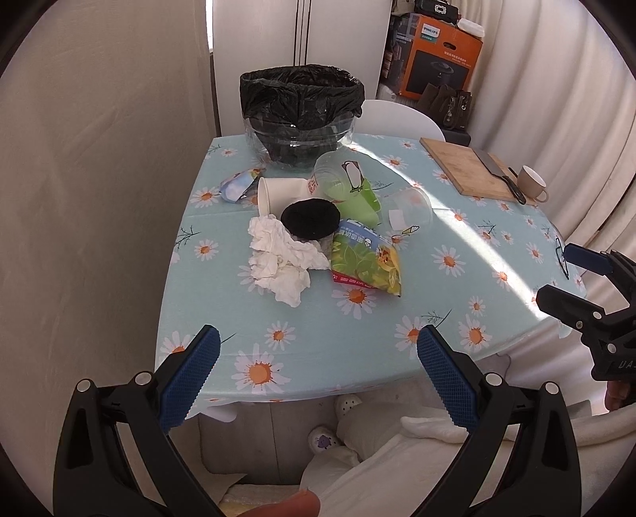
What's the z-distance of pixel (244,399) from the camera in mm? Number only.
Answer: 246
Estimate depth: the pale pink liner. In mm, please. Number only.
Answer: No pale pink liner visible.
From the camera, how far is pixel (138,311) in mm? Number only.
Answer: 488
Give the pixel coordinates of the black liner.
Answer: (302,107)
